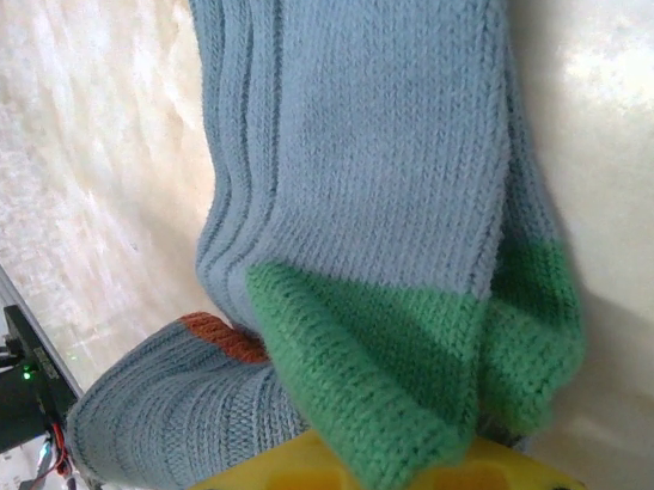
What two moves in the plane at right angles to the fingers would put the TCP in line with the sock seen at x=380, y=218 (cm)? left by 0.0, up by 4.5
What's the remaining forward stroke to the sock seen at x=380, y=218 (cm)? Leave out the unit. 0.6
